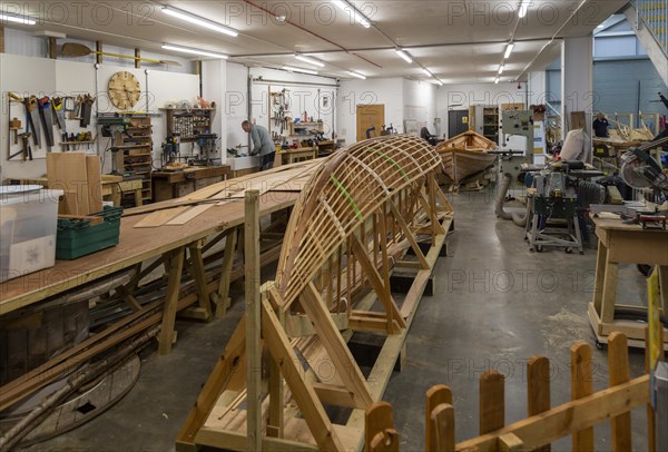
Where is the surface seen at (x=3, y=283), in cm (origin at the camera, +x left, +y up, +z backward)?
(157, -27, -251)

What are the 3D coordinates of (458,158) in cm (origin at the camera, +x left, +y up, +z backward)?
(-259, 140, -1103)

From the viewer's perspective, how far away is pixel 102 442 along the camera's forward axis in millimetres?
2768

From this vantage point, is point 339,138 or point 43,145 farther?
point 339,138

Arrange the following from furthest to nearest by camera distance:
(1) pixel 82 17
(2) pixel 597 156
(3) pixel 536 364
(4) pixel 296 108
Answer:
1. (4) pixel 296 108
2. (2) pixel 597 156
3. (1) pixel 82 17
4. (3) pixel 536 364

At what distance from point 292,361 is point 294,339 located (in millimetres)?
1093

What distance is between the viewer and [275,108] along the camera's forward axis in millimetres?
13719

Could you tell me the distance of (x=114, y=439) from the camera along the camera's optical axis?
2795mm

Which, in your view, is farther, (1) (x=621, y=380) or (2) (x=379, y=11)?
(2) (x=379, y=11)

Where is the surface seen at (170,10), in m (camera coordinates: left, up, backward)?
(2.17, 2.86, -7.03)

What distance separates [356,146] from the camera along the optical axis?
4195 mm

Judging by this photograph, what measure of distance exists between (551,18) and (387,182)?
5533 mm

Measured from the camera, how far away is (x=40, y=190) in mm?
2670

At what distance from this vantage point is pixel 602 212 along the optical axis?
4086 mm

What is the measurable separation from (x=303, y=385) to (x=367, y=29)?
7735 millimetres

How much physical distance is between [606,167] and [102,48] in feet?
30.3

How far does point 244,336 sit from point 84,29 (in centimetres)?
735

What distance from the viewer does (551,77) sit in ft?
58.4

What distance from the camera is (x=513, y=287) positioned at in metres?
5.33

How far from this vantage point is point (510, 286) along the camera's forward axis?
17.6ft

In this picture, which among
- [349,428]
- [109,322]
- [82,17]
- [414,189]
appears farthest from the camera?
[82,17]

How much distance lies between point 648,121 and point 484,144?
5.96 m

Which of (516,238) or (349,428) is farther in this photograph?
(516,238)
